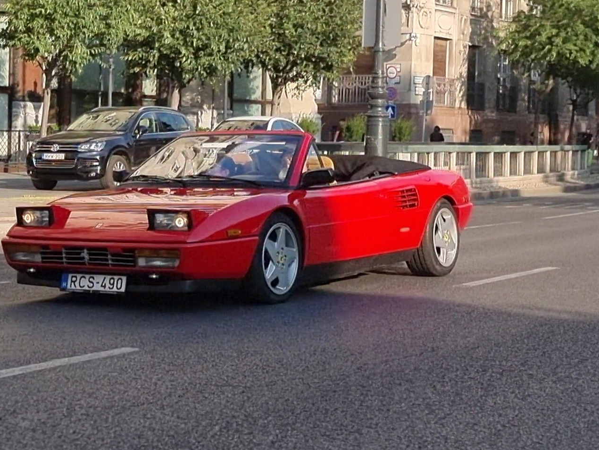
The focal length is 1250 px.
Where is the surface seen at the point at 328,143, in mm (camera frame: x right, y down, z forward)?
(797, -2196, 33823)

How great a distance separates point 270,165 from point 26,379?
4.01m

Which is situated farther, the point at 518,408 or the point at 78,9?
the point at 78,9

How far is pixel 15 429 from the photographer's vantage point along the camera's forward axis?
18.6 ft

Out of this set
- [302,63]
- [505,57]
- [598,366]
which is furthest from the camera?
[505,57]

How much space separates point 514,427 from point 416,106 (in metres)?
42.4

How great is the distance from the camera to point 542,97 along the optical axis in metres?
58.3

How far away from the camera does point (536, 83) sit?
56539mm

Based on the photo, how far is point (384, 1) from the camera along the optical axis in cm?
2668

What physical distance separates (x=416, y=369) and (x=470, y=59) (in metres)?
46.7

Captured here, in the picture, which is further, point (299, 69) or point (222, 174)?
point (299, 69)

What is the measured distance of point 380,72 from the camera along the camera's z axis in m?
26.7

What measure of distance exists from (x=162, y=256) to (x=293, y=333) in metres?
1.13

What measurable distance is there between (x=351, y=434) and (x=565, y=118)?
2278 inches

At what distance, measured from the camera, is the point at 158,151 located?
36.5 feet

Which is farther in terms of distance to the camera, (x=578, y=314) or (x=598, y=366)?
(x=578, y=314)

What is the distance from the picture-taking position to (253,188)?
9.91 m

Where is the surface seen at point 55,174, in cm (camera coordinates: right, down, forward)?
(-482, -99, 2467)

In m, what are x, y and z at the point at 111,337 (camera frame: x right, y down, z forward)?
(-1.22, 0.73, 8.16)

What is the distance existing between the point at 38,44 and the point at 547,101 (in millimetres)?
34667

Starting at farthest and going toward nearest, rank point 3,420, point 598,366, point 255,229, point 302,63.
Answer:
1. point 302,63
2. point 255,229
3. point 598,366
4. point 3,420

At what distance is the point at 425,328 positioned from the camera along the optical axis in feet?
29.4

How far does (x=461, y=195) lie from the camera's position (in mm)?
12461
